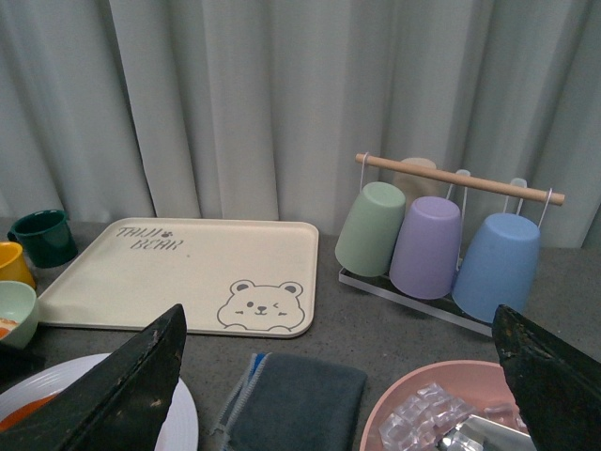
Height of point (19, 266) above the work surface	44 mm
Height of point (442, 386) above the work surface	80 mm
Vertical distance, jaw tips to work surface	282 mm
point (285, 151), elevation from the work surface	151 mm
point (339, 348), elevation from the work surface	0 mm
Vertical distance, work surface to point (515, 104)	234 mm
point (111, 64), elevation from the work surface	286 mm
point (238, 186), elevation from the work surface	89 mm
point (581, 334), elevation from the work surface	0 mm
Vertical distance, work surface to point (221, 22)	341 mm
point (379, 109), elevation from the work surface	221 mm
